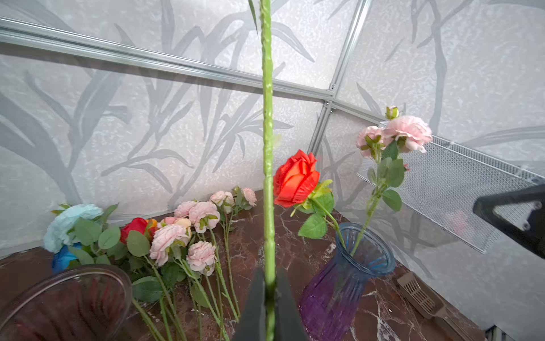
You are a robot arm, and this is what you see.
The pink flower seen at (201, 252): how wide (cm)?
6.2 centimetres wide.
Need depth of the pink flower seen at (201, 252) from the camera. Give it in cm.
Depth: 41.7 centimetres.
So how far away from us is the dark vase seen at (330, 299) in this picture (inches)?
Roughly 14.2 inches.
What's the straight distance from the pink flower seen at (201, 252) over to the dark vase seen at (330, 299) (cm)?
27.6 centimetres or so.
